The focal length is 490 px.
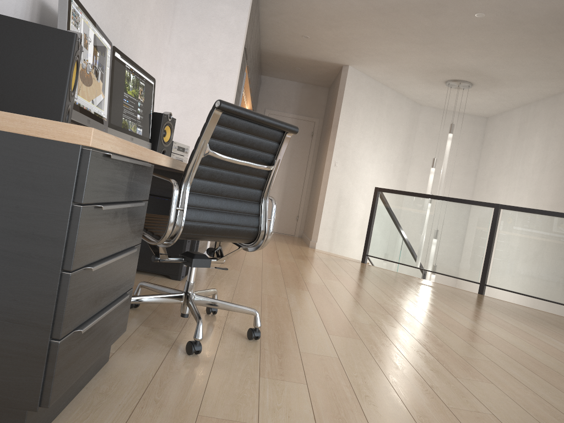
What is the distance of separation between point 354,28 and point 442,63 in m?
1.40

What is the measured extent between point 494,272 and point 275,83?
5048mm

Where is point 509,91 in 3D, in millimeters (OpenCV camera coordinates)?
(3222, -1703, 6910)

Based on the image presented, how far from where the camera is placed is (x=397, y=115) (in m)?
8.20

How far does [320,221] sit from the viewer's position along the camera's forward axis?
280 inches

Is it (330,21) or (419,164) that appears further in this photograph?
(419,164)

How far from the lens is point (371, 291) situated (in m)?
4.23

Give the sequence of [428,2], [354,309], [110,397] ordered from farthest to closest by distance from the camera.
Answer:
[428,2] → [354,309] → [110,397]

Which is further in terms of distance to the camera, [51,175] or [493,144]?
[493,144]

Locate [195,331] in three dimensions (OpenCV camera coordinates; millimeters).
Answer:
(-335, 467, 1896)

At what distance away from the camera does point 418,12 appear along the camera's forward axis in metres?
4.84

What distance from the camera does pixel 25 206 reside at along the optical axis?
1.07 metres

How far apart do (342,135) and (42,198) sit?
20.9ft

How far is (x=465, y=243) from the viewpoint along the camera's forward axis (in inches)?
216

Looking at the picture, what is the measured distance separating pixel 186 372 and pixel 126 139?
5.02ft

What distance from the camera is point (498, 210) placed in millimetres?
5269

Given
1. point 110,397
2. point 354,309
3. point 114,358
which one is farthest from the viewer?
point 354,309

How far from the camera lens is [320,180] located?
7.43 metres

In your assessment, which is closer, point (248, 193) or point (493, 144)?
point (248, 193)

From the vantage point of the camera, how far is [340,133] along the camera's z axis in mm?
7139

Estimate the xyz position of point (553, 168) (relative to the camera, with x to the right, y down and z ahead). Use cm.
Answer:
(359, -56, 645)

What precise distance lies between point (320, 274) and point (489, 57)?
3.32m

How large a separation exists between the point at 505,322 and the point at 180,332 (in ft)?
9.27
